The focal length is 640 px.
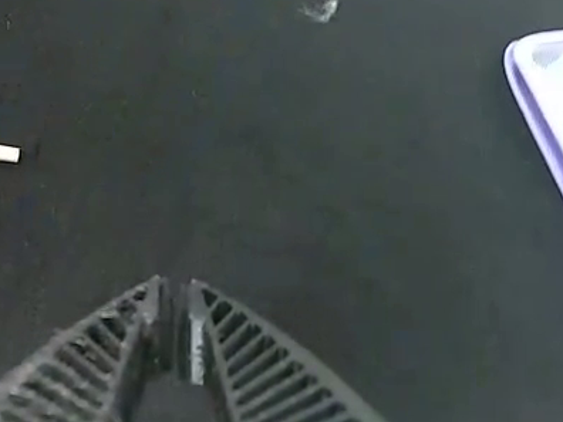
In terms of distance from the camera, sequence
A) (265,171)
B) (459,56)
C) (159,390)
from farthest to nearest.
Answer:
(459,56) > (265,171) > (159,390)

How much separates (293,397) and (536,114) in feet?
1.017

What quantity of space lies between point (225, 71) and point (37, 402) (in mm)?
232

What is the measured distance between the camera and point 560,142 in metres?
0.359

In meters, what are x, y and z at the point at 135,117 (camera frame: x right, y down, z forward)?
(-0.064, -0.041, 0.277)

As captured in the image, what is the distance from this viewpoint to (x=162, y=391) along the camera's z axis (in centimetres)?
23.7

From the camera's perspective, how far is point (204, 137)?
0.939ft

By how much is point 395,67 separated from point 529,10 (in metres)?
0.111

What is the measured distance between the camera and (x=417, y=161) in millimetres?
324

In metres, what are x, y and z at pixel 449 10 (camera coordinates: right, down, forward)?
(0.094, -0.113, 0.373)

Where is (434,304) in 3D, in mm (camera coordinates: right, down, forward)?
(67, 41, 295)

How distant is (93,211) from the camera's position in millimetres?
254

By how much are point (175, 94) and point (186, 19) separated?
0.044m

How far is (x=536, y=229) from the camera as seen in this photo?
0.333 meters

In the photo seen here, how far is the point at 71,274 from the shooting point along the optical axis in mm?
242

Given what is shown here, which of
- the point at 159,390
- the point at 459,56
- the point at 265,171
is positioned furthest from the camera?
the point at 459,56

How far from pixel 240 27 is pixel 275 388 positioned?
0.813 ft

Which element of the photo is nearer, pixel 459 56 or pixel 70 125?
pixel 70 125

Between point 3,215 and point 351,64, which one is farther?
point 351,64

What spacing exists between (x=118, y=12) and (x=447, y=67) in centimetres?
17.6

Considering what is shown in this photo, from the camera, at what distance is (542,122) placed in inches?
14.30

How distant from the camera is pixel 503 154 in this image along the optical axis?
0.345 meters

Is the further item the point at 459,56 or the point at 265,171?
the point at 459,56
